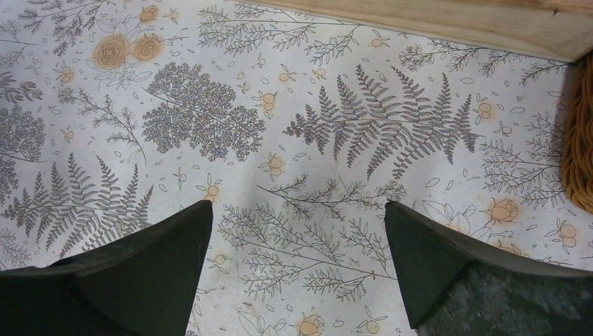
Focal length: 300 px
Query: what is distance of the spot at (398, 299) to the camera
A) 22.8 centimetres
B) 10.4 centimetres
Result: A) 22.8 centimetres
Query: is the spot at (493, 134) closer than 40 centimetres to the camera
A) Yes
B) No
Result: A) Yes
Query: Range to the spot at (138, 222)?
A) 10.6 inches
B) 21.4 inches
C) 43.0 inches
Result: A) 10.6 inches
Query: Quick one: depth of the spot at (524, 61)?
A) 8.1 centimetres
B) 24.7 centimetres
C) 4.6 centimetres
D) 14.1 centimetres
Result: B) 24.7 centimetres
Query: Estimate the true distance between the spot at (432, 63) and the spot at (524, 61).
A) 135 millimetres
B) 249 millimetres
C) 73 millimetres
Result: C) 73 millimetres
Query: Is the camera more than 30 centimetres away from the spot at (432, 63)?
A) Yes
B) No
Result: B) No
